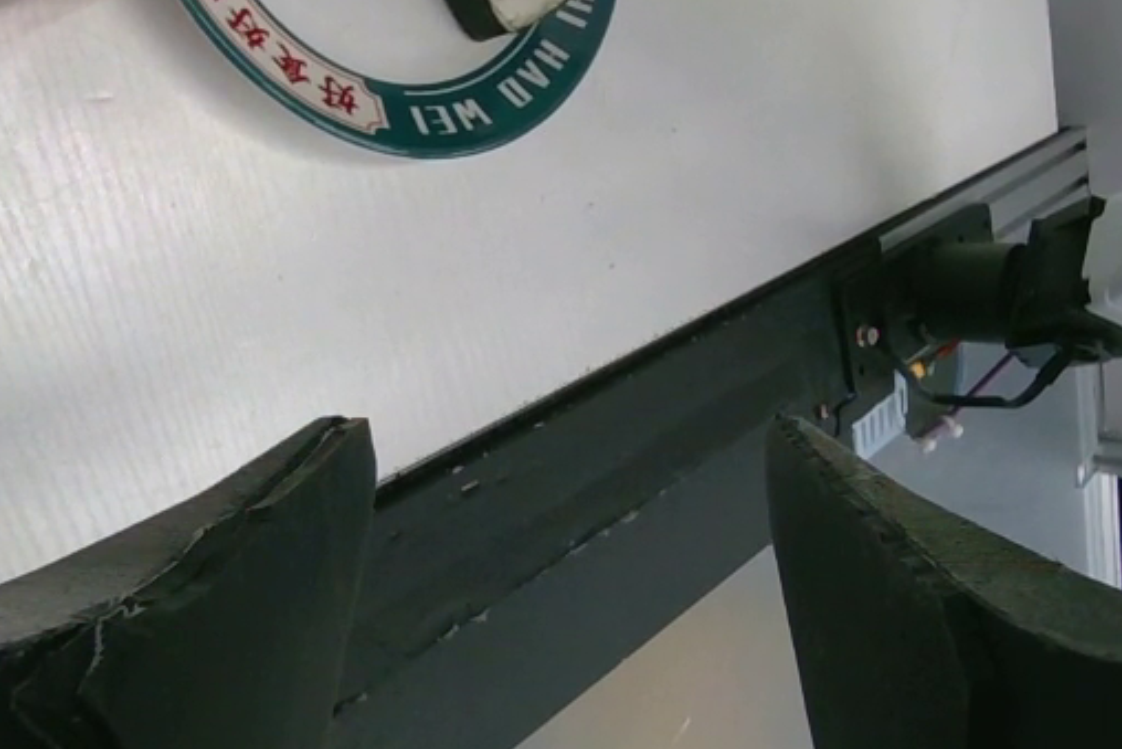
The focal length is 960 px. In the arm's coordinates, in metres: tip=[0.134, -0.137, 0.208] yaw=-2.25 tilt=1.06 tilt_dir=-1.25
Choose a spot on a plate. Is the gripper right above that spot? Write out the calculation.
Plate: pixel (312, 1)
Where the gripper would land: (126, 357)
Offset right in the image ~ 0.059 m
Offset up in the image ~ 0.116 m
Image right, in the arm's axes = (cos(yaw), sin(yaw)) = (cos(-2.25), sin(-2.25)) = (-0.628, -0.778)
Image up, in the arm's axes = (-sin(yaw), cos(yaw)) = (0.778, -0.628)
Move = offset right * image right + offset up * image up = 0.059 * (-0.628, -0.778) + 0.116 * (0.778, -0.628) = (0.053, -0.119) m
New position = tip + move = (0.134, -0.137) + (0.053, -0.119) = (0.187, -0.256) m
Distance to move = sqrt(0.053**2 + (-0.119)**2) = 0.130 m
Lined up (within 0.02 m)? 0.130 >= 0.02, so no
